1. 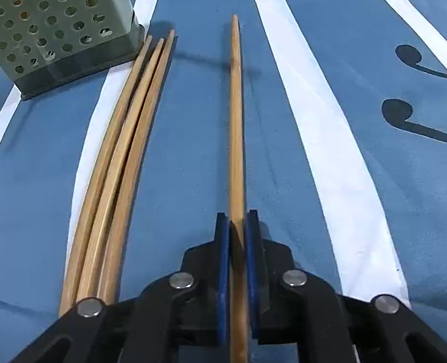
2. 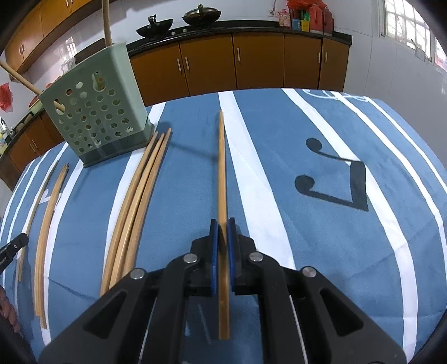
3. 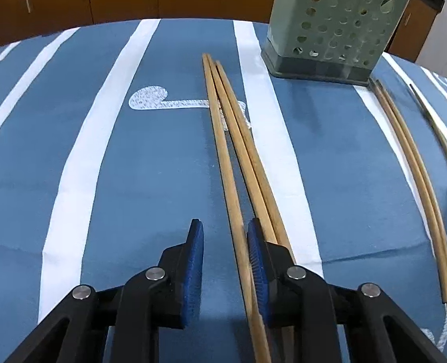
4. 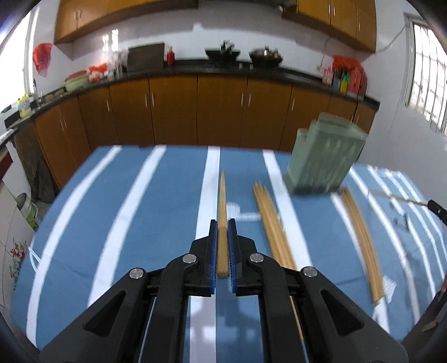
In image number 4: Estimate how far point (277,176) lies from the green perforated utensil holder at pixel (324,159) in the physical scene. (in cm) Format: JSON {"estimate_cm": 11.4}
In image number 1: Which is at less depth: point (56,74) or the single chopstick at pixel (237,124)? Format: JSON {"estimate": "single chopstick at pixel (237,124)"}
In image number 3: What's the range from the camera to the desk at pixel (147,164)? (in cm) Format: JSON {"estimate_cm": 15.5}
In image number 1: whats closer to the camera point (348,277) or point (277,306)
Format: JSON {"estimate": "point (277,306)"}
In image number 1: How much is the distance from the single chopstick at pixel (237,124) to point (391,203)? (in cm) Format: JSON {"estimate_cm": 9.2}
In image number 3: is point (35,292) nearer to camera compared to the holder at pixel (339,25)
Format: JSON {"estimate": true}
